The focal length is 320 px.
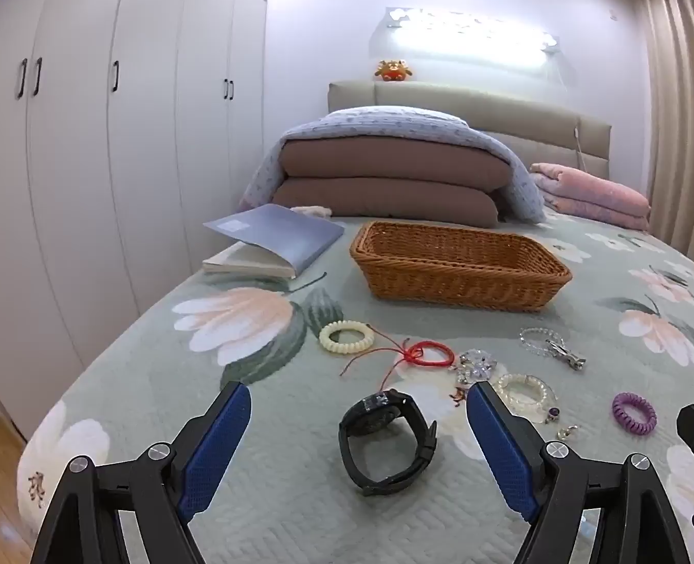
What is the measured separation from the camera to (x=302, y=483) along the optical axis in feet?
0.56

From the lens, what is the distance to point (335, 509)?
0.15 metres

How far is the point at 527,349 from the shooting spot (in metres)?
0.29

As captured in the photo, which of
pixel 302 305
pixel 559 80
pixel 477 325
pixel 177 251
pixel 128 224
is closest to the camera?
pixel 477 325

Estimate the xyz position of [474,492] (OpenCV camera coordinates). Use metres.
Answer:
(0.080, 0.133, 0.157)

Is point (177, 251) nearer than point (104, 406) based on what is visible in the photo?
No

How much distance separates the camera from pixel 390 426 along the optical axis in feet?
0.71

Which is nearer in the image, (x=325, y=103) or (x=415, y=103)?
(x=415, y=103)

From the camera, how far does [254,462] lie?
18.4 cm

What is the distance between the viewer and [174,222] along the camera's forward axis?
4.069 ft

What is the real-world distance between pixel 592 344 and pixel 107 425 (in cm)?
51.3

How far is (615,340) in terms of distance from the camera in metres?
0.29

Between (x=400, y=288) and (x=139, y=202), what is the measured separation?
1.12 metres

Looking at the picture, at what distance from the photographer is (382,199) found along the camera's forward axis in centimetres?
78.5

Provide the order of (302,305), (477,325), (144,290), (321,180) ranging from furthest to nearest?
(144,290) → (321,180) → (302,305) → (477,325)

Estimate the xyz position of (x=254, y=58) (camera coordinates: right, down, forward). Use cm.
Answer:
(-62.0, -146.6, 164.0)

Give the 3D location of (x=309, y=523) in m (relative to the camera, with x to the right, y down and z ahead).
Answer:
(-0.024, 0.140, 0.145)

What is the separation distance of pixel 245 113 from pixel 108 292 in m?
1.37

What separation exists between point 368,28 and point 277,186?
5.340ft

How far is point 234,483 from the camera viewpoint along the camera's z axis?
0.549 ft

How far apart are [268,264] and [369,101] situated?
157.6 centimetres

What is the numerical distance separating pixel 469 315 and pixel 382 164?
532 millimetres

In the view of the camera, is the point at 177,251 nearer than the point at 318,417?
No
